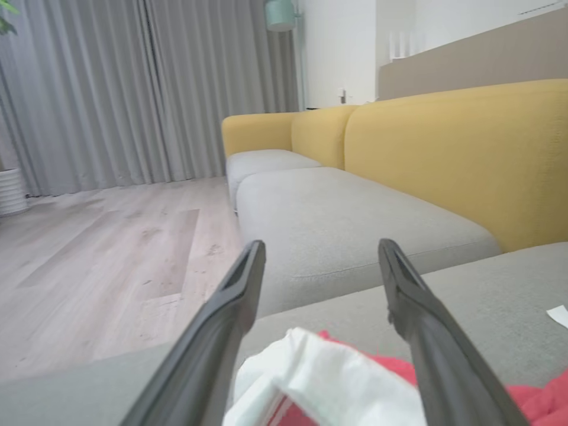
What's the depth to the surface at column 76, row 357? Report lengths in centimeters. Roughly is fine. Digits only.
86

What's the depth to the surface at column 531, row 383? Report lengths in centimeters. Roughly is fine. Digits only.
21

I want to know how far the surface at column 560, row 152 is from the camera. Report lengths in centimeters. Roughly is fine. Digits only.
54

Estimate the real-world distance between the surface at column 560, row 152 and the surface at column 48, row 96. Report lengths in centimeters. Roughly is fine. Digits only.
390

